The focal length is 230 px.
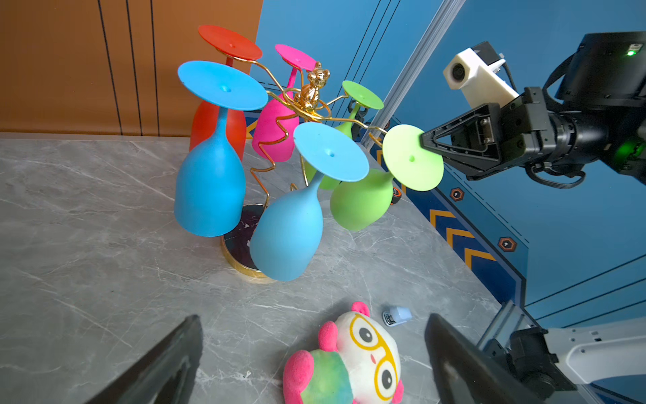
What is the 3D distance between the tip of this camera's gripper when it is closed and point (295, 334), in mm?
340

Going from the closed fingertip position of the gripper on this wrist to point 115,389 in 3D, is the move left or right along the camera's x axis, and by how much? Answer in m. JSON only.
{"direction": "left", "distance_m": 0.051}

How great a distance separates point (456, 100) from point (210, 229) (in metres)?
0.84

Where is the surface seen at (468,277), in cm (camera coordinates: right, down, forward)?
(46.5, 22.5, 68.3)

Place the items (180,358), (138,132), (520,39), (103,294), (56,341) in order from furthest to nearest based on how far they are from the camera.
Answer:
(520,39)
(138,132)
(103,294)
(56,341)
(180,358)

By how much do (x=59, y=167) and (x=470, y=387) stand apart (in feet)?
2.04

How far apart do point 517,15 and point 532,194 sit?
457 millimetres

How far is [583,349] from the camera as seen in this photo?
36.3 cm

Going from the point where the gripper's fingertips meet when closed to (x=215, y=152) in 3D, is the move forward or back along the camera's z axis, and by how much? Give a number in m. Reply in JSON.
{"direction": "forward", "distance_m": 0.144}

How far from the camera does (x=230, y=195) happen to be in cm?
26.1

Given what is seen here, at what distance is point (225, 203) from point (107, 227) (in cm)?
27.3

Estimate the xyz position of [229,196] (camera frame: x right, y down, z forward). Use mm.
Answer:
(-98, -2, 260)

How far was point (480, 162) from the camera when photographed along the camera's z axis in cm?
24.6

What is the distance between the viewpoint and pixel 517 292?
68.0 cm

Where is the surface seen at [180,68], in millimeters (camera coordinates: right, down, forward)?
(-114, -102, 191)

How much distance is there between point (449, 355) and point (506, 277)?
840mm

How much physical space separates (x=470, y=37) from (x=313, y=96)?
740mm

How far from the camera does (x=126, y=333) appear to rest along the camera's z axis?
0.30m

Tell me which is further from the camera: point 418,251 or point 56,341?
point 418,251

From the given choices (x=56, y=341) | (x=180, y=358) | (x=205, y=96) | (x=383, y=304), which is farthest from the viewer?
(x=383, y=304)

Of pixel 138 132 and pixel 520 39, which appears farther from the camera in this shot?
pixel 520 39

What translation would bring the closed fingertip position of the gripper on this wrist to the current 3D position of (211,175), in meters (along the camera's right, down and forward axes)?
(-0.110, -0.073, 0.148)

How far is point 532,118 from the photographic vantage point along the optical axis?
0.22m

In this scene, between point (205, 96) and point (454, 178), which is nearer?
point (205, 96)

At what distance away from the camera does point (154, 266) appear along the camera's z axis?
0.37 m

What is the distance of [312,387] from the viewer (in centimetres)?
30.0

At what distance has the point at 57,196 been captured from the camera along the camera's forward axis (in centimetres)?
37.7
